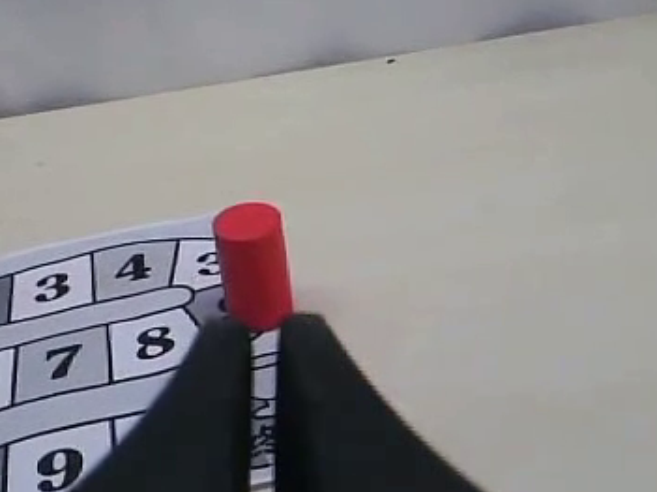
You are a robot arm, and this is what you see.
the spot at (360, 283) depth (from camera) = 48.1 cm
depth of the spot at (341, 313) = 46.1 cm
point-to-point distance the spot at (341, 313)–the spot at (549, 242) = 11.9 cm
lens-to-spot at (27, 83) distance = 69.5 cm
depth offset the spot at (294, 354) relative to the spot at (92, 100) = -60.8 cm
